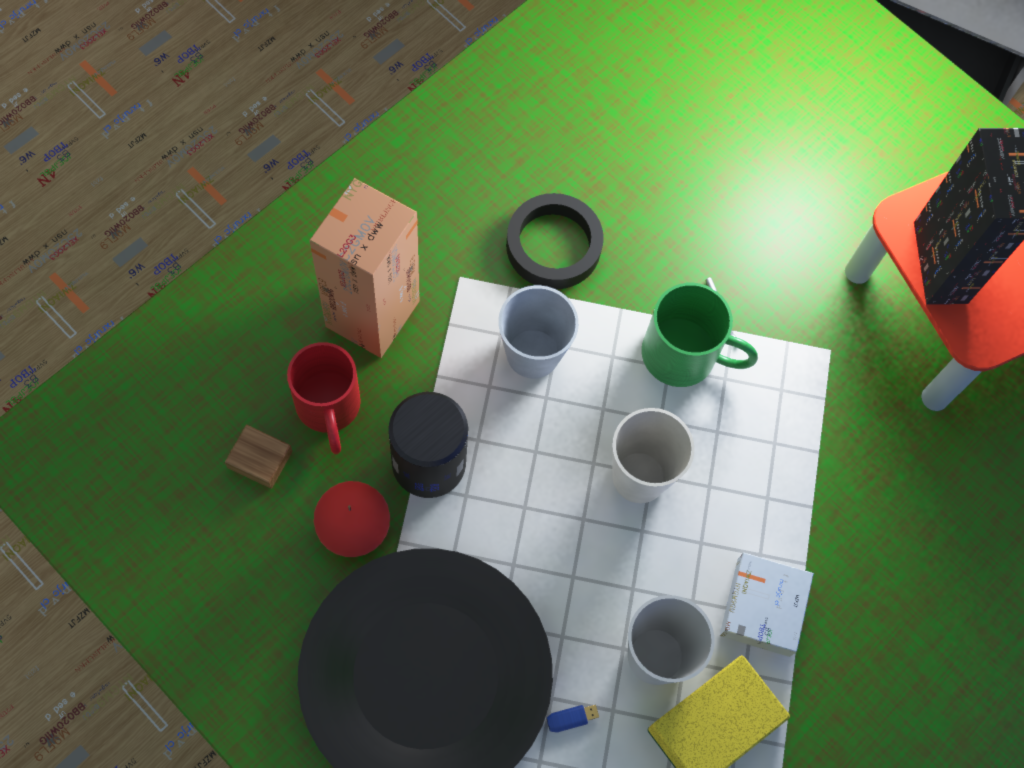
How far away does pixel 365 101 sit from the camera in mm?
2326

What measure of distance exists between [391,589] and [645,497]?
0.856ft

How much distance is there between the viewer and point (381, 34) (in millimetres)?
2376

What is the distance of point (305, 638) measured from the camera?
4.214ft

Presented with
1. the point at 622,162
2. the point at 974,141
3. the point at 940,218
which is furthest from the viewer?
the point at 622,162

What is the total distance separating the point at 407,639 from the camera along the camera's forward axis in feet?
4.28

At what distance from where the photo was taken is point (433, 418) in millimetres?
1272

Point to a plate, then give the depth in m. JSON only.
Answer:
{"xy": [425, 666], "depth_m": 1.295}

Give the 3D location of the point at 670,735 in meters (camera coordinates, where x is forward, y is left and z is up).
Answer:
(1.251, -0.145, -0.321)

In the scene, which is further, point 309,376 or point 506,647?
point 309,376

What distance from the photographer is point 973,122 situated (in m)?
1.55

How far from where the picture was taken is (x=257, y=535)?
1.34 meters

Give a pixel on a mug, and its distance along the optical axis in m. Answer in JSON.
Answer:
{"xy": [694, 331], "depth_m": 1.434}

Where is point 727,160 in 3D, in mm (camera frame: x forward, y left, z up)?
(1517, -239, 247)

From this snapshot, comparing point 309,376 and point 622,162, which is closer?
point 309,376

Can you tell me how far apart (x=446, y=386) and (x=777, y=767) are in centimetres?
49.1

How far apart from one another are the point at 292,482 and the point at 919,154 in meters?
0.78

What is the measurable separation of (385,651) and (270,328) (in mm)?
357

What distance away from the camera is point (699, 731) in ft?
4.11
